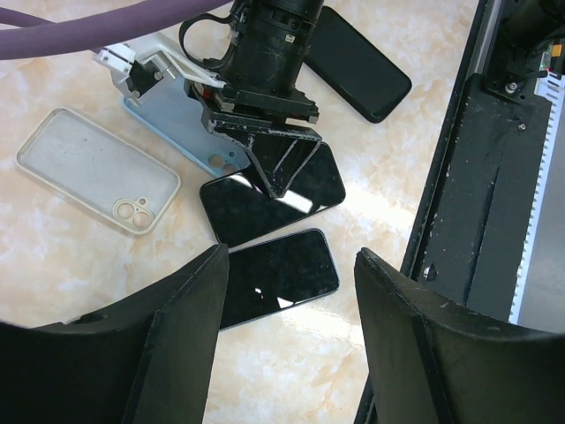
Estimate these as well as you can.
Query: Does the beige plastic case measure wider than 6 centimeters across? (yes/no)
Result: Yes.
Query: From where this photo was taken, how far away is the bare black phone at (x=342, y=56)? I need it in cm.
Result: 41.0
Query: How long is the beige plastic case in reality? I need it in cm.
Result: 15.3
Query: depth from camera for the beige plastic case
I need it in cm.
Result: 34.8
